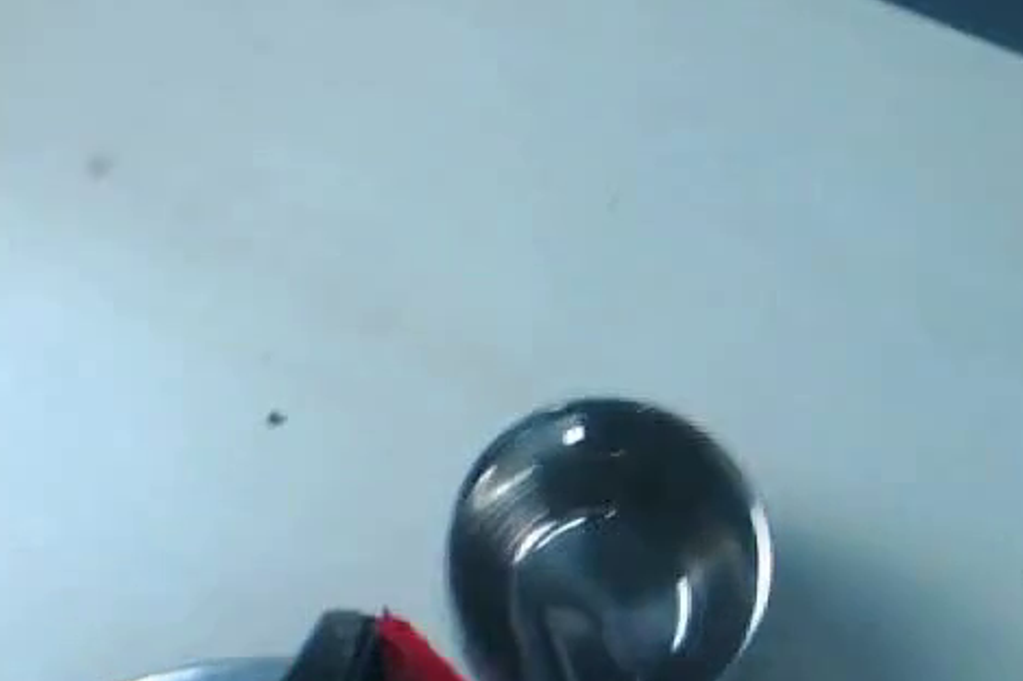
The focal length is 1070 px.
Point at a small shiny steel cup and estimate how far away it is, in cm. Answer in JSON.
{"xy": [605, 503], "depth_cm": 25.2}
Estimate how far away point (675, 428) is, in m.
0.223
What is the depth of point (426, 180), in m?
0.337
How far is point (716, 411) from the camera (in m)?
0.302
